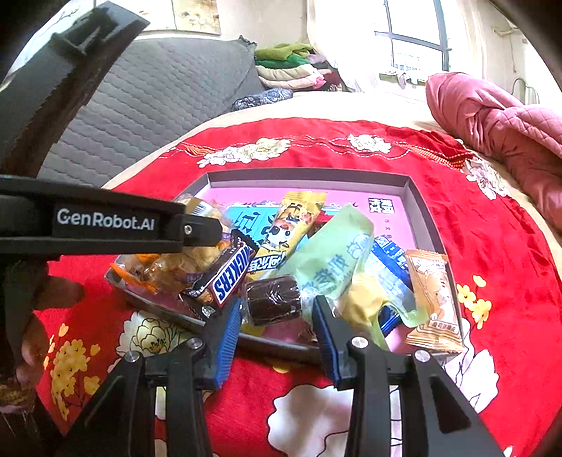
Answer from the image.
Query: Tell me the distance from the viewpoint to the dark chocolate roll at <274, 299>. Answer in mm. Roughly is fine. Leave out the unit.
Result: 108
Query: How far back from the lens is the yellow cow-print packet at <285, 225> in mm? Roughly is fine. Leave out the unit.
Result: 157
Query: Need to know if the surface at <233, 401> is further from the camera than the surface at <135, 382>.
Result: yes
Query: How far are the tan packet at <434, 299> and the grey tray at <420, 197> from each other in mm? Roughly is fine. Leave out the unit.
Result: 146
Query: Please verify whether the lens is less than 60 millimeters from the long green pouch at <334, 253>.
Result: no
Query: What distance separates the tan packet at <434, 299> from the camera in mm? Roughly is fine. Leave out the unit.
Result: 98
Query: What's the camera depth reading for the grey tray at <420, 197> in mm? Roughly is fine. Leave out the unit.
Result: 197
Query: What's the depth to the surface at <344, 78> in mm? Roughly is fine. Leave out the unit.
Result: 1784
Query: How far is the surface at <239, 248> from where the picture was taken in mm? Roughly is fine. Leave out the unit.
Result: 168
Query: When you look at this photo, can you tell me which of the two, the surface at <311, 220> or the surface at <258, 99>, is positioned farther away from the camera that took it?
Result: surface at <258, 99>
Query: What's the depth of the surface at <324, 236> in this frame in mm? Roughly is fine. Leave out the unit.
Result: 143
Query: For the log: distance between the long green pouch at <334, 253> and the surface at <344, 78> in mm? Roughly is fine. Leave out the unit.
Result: 2582
